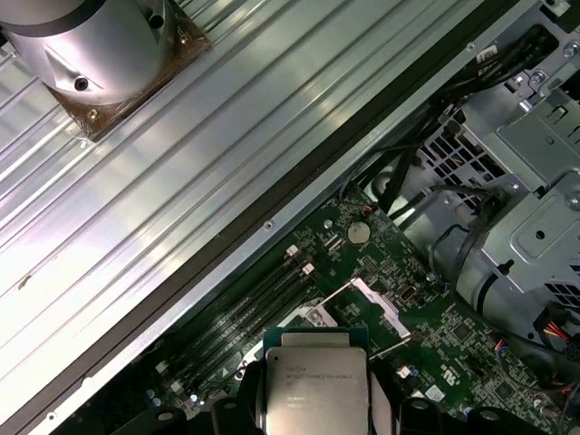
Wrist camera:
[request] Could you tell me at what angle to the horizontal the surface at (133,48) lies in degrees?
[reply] 76
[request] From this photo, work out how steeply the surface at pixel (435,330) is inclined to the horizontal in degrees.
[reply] 2
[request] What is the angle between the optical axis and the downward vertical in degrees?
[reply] 6
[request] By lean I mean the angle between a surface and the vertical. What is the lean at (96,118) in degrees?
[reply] 87
